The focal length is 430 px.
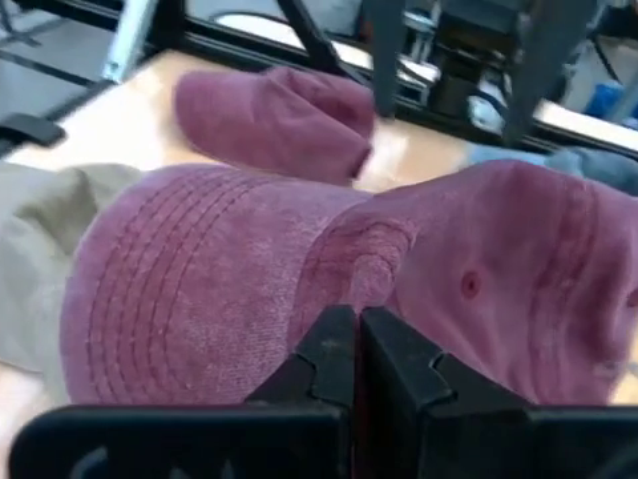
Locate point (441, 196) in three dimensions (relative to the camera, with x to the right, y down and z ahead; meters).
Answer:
(0.037, -0.013, 0.131)

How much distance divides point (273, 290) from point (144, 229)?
4.4cm

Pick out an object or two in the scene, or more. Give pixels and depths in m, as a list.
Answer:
- brim starts [283,313]: 0.112 m

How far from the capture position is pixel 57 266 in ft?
0.733

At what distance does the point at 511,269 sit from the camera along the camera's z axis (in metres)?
0.137

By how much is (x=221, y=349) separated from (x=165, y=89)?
438 millimetres

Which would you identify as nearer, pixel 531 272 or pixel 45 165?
pixel 531 272

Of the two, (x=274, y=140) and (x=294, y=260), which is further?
(x=274, y=140)

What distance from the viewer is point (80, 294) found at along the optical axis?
0.404 feet

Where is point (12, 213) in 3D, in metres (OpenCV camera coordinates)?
(-0.172, -0.015, 0.237)

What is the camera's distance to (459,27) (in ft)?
1.490

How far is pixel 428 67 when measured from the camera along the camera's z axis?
1.847 feet

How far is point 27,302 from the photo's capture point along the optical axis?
0.719 feet

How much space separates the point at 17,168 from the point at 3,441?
178 mm

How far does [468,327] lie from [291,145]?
0.969 feet

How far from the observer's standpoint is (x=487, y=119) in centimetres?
51.0

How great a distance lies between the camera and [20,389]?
0.763 ft

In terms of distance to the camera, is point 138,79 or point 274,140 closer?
point 274,140
